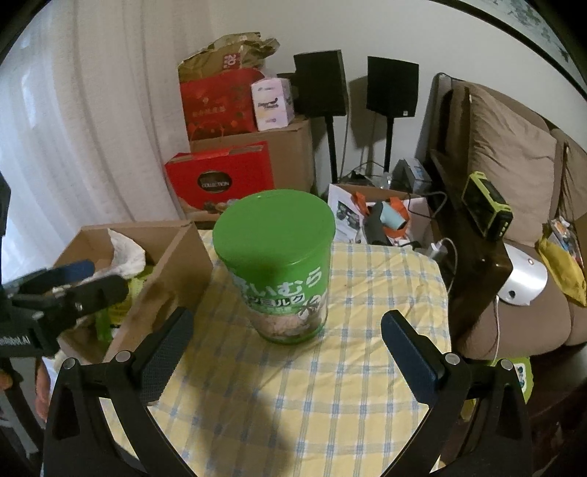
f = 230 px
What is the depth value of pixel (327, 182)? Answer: 1058 mm
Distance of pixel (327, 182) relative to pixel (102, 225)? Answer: 949 mm
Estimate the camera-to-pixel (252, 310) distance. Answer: 208 mm
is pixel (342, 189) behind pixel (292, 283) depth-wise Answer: Yes
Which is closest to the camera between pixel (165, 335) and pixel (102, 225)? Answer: Pixel (165, 335)
